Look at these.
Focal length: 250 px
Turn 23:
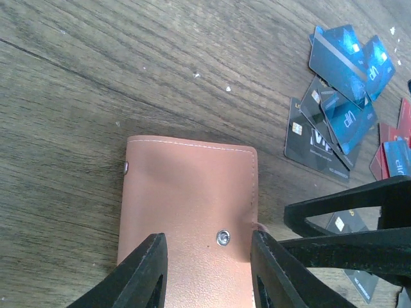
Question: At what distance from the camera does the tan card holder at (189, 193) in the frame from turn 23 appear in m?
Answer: ~0.130 m

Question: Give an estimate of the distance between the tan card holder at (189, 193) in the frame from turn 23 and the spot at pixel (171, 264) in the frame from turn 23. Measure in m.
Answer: ~0.036 m

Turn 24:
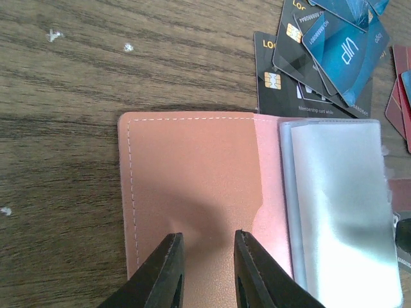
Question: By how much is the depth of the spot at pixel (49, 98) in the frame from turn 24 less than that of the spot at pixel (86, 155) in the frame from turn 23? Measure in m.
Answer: 0.040 m

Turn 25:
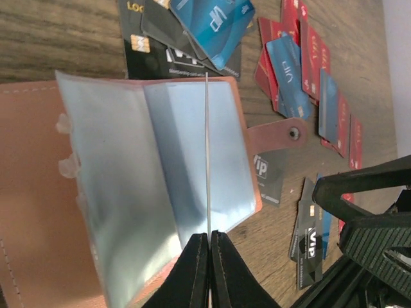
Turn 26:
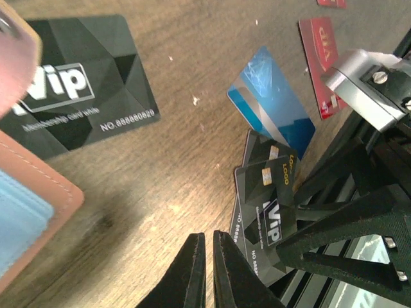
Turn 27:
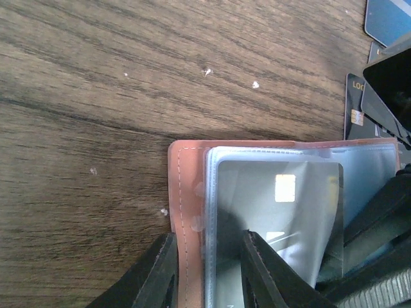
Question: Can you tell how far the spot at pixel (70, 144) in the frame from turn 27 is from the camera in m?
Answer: ~0.087 m

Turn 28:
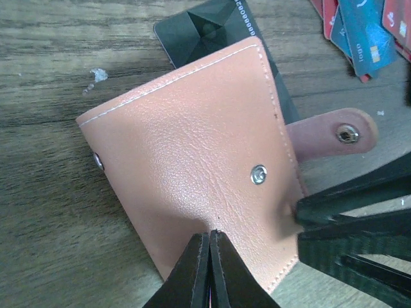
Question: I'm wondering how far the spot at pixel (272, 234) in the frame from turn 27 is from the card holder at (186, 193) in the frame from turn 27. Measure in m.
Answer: ~0.038 m

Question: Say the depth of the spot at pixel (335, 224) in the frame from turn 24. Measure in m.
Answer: ~0.118 m

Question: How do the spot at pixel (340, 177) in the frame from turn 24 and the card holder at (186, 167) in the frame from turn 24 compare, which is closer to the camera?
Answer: the card holder at (186, 167) in the frame from turn 24

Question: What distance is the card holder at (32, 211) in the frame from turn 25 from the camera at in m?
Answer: ~0.101 m

